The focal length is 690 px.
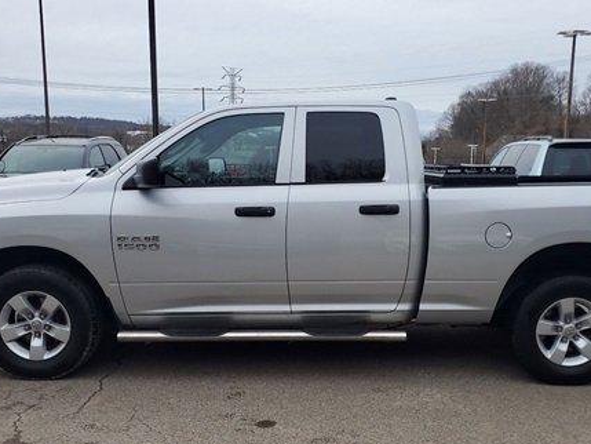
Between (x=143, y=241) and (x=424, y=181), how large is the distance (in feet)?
6.97

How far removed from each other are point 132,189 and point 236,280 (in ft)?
3.21

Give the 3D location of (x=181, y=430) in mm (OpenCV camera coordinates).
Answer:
(-701, 1281, 4179)

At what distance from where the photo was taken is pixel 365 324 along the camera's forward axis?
505cm

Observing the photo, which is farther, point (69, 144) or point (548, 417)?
point (69, 144)

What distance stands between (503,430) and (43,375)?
129 inches

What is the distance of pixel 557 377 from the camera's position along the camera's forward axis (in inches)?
192

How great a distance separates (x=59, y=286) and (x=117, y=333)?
1.88 feet

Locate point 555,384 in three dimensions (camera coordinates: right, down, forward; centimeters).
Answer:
(192, 119, 491)

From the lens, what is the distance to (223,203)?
4903 millimetres

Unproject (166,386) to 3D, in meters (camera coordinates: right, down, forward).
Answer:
(-0.94, 1.19, 4.95)

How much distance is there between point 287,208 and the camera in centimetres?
487

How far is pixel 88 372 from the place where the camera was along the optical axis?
5.24 meters

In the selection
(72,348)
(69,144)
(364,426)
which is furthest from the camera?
(69,144)

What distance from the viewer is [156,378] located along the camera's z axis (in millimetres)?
5133

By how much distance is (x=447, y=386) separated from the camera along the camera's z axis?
4898 mm

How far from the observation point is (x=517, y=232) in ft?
15.8

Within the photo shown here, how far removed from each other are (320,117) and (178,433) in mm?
2440

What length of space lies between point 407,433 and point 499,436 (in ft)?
1.84

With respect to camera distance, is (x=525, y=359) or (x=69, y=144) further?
(x=69, y=144)

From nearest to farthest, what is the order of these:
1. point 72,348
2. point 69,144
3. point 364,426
point 364,426, point 72,348, point 69,144

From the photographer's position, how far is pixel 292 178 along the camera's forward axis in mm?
4971
